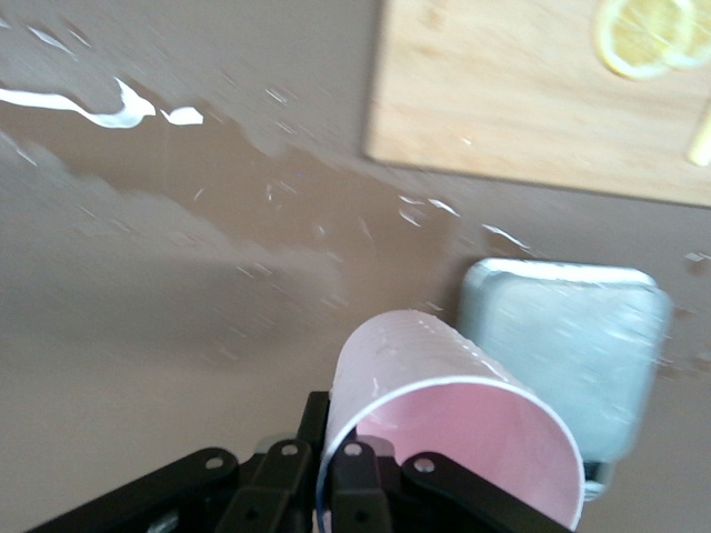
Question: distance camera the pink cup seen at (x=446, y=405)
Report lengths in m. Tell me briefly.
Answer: It's about 0.200 m away.

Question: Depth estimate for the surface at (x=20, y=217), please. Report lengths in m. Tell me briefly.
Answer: About 0.278 m from the camera.

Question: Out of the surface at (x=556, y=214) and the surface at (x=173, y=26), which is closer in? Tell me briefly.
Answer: The surface at (x=173, y=26), by the look of it.

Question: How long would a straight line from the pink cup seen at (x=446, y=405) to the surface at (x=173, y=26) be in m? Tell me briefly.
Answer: Straight line: 0.271 m.

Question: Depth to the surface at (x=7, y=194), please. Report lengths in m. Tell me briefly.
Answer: The surface at (x=7, y=194) sits about 0.274 m away.

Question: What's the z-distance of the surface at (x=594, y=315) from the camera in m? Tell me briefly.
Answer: Estimated at 0.302 m.

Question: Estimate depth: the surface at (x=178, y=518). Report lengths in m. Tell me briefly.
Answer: The camera is 0.097 m from the surface at (x=178, y=518).

